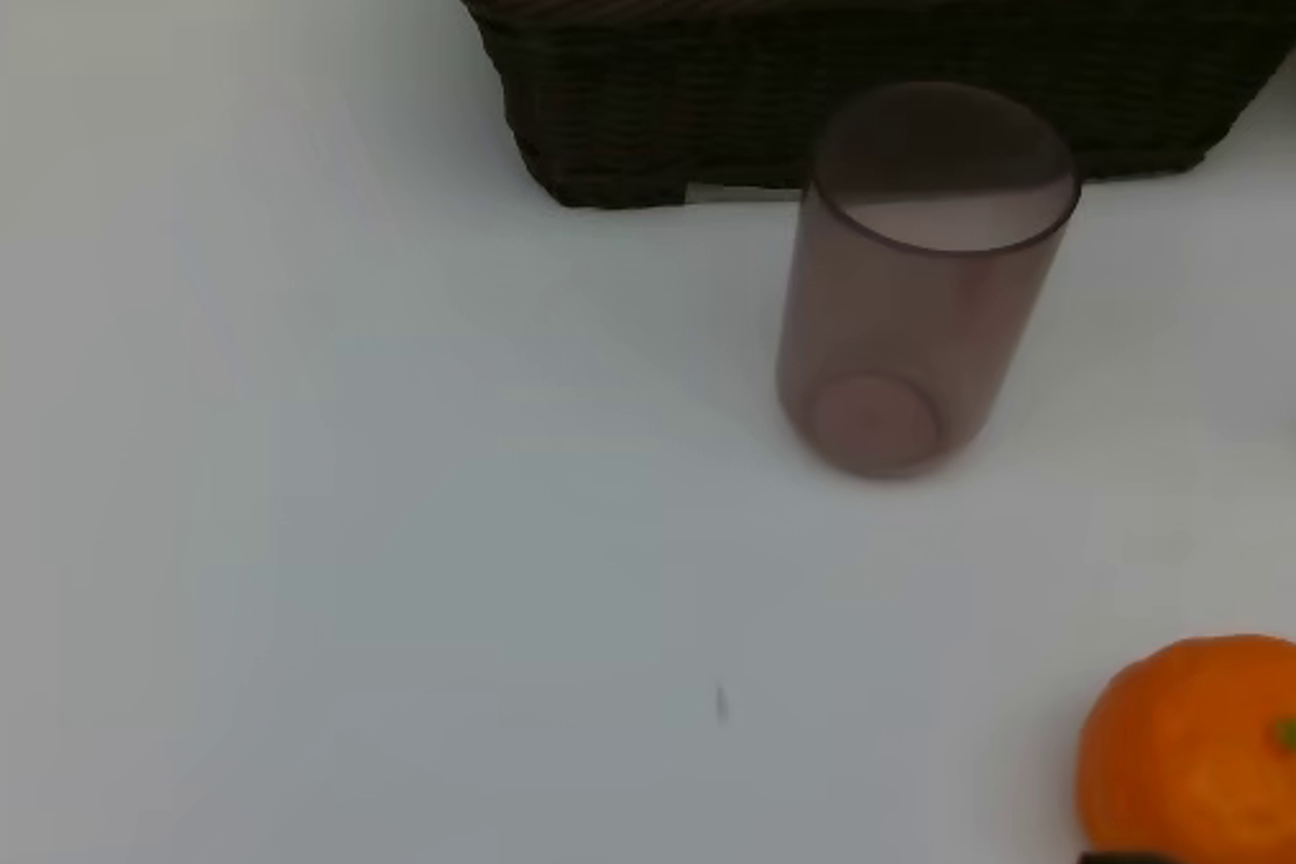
Can you estimate how far the tangerine at (1215, 770) is from the cup at (918, 282)? A rough figure will do. Say it as you would aloud.
One hundred thirty-six millimetres

is the cup over 90 millimetres wide
Write 1 for yes and 0 for no.
0

Give me a length estimate for the cup. A rough figure will do. Say it as you would aloud.
One hundred sixteen millimetres

